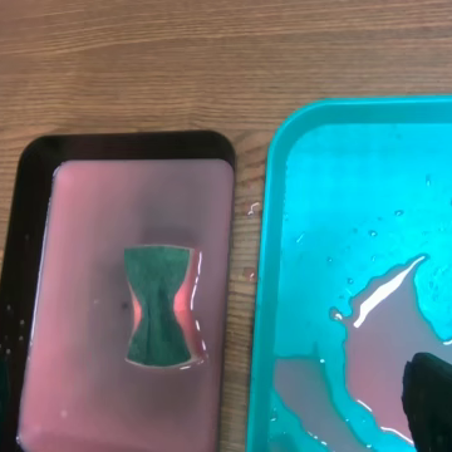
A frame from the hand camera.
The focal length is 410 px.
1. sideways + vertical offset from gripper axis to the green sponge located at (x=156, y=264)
37 millimeters left; 86 millimeters down.
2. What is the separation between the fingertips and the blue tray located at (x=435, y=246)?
Approx. 253 millimeters.
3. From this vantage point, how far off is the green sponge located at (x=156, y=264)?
Approx. 304 millimeters.
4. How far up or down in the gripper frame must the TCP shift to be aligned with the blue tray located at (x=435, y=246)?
67 millimeters down.
